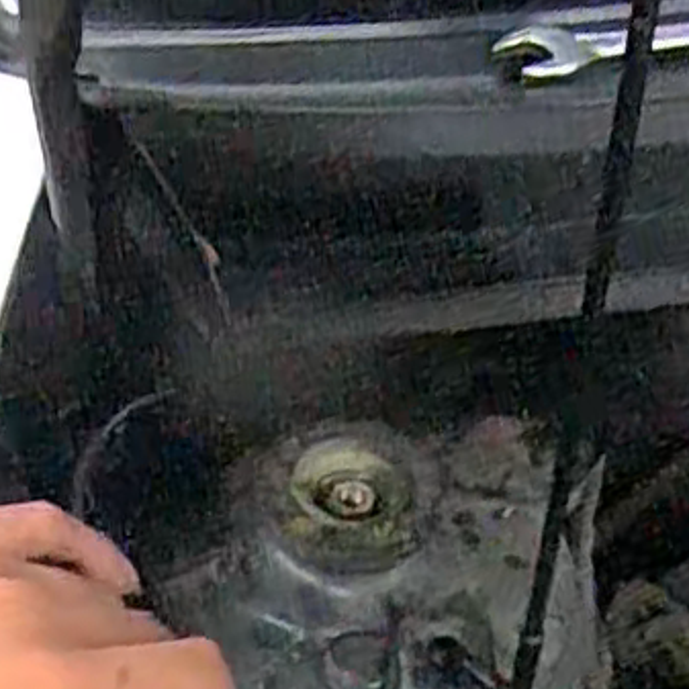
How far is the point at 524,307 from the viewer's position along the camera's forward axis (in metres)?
0.47

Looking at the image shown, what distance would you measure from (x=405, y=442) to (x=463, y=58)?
0.494 ft

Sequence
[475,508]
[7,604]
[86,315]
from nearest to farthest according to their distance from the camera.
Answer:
[7,604] → [86,315] → [475,508]

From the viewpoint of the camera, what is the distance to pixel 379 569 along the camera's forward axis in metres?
0.45

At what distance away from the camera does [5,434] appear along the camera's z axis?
1.506ft

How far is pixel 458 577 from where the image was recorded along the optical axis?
467 millimetres

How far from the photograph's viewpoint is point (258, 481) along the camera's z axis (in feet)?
1.56

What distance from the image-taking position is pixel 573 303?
468 mm

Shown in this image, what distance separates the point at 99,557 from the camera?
366 millimetres

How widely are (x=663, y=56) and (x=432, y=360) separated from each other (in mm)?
142

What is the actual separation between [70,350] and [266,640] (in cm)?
12.9

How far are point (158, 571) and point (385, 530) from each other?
3.49 inches

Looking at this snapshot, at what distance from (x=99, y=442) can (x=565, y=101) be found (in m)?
0.21

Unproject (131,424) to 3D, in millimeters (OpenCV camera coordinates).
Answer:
(-81, 30, 466)

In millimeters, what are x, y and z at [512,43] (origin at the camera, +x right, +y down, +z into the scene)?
(62, -112, 453)

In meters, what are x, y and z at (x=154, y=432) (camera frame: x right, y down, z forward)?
(-0.073, 0.034, 0.469)

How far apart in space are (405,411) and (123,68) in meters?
0.17

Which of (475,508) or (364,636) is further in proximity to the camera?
(475,508)

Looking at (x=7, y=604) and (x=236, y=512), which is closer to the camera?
(x=7, y=604)

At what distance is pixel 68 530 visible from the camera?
1.167 ft

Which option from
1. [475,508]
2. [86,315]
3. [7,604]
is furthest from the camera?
[475,508]

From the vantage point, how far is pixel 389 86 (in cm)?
44.6

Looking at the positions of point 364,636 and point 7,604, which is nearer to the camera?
point 7,604
